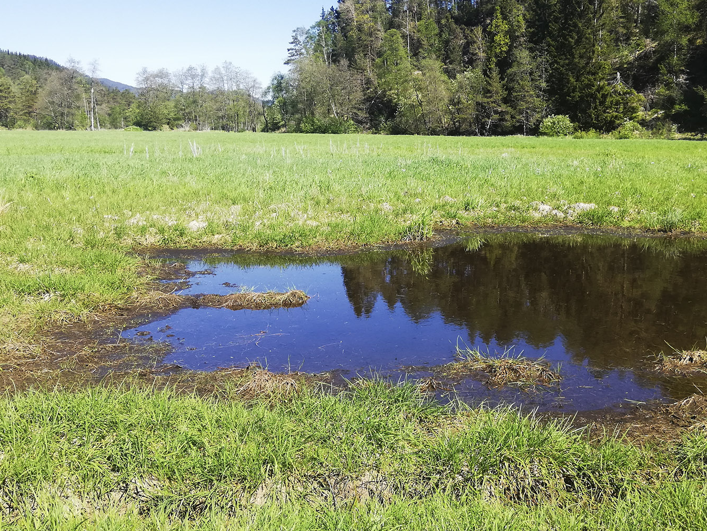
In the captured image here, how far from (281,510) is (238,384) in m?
2.22

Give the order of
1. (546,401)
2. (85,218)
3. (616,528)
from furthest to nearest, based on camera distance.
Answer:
(85,218) > (546,401) > (616,528)

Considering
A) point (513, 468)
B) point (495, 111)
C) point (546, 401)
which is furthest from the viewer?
point (495, 111)

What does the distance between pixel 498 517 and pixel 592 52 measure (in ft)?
221

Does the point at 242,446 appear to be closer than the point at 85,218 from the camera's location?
Yes

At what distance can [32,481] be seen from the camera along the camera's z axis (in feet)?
12.3

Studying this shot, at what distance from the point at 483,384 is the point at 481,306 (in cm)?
262

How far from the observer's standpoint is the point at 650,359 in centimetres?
571

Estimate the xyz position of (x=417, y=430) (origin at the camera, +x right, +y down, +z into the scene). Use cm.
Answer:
(53, 134, 428)

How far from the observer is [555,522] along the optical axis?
10.1ft

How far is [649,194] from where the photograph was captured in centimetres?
1408

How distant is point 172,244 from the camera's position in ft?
38.9

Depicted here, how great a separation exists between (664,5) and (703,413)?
80381 mm

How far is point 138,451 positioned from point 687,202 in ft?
47.1

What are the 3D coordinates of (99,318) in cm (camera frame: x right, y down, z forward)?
(-339, 72, 761)

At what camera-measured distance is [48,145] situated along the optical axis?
38.8 m

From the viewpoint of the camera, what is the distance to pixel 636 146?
2904 cm

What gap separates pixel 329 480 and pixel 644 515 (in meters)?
2.03

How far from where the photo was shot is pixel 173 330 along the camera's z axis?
23.8 feet

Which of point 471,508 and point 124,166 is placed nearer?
point 471,508

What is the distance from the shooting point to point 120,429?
4.25 metres

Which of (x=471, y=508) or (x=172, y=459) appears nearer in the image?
(x=471, y=508)

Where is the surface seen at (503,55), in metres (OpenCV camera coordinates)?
(21.10, -29.45, 72.54)
